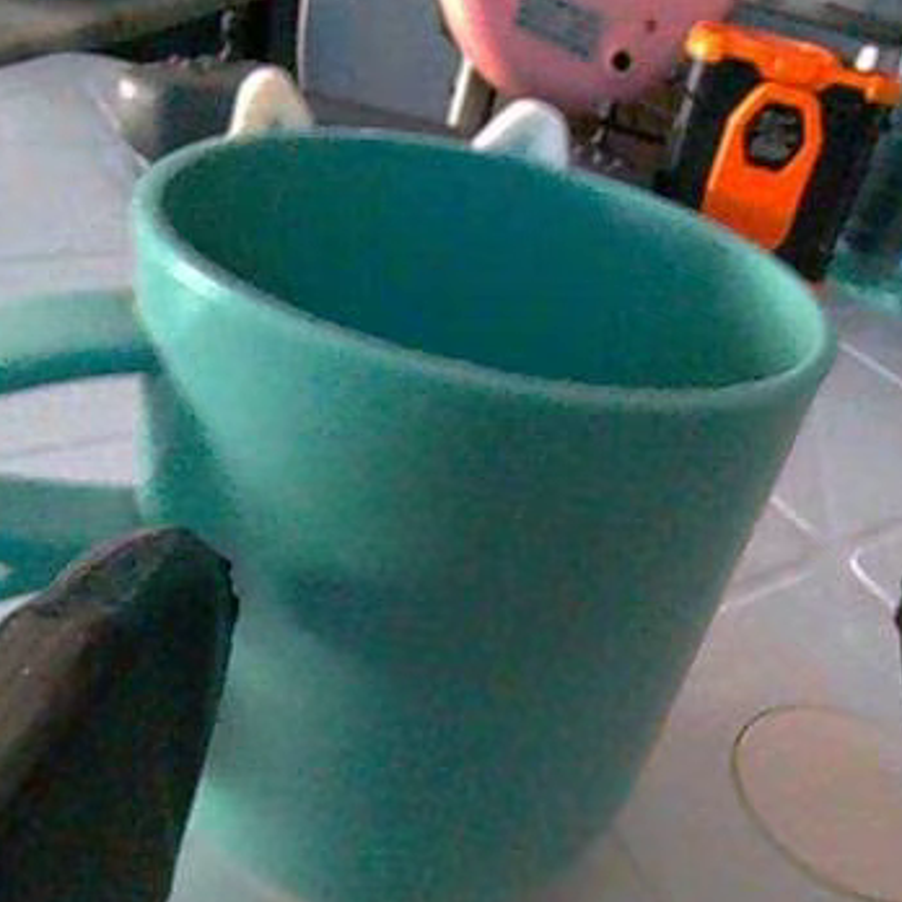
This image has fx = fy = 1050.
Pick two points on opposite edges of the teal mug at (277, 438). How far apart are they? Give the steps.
Physical size ~ 8.7 cm
Edges: (5, 304), (697, 647)
Size in pixels = sqrt((697 - 5)**2 + (647 - 304)**2) = 772 px
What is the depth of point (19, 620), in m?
0.073
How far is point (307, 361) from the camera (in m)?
0.094
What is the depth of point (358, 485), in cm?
9.9
